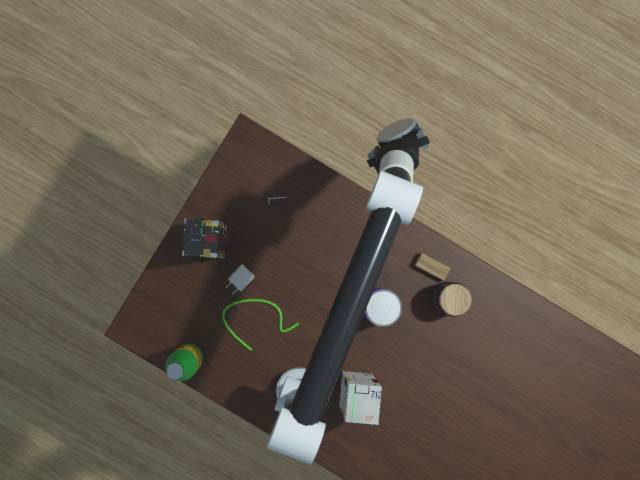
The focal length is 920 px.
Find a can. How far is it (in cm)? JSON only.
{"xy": [383, 308], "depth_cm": 183.0}
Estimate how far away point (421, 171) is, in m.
2.704
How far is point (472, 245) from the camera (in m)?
2.703
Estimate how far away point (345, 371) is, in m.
1.930
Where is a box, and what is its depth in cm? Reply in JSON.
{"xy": [360, 398], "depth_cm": 172.6}
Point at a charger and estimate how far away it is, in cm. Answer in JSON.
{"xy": [240, 278], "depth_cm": 191.5}
